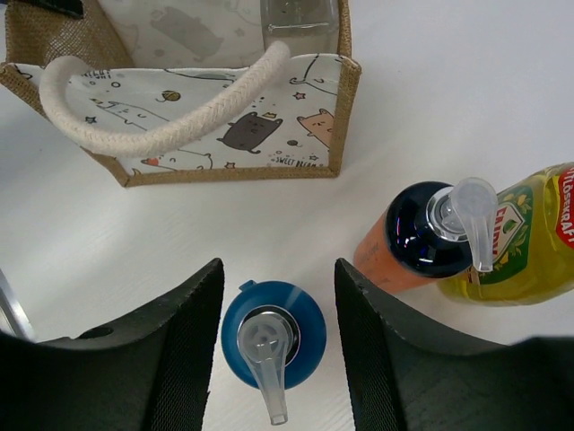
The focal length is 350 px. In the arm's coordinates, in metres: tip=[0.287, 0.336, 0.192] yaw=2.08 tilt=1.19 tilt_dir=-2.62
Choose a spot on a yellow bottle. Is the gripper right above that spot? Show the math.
Yellow bottle: pixel (533, 246)
Where the gripper would land: (286, 302)
Gap right in the picture ≈ 0.140 m
Gap up in the picture ≈ 0.018 m
Picture right, in the arm's axes = (cos(yaw), sin(yaw)) = (cos(2.08), sin(2.08)) = (-0.487, 0.873)
Picture up, in the arm's axes = (-sin(yaw), cos(yaw)) = (-0.873, -0.487)
Move = gap right * picture right + gap up * picture up = 0.140 * (-0.487, 0.873) + 0.018 * (-0.873, -0.487) = (-0.084, 0.113) m
New position = tip + move = (0.287, 0.336) + (-0.084, 0.113) = (0.203, 0.449) m
Length of the move = sqrt((-0.084)^2 + 0.113^2) = 0.141 m
Lined up (within 0.02 m)? 0.141 >= 0.02, so no
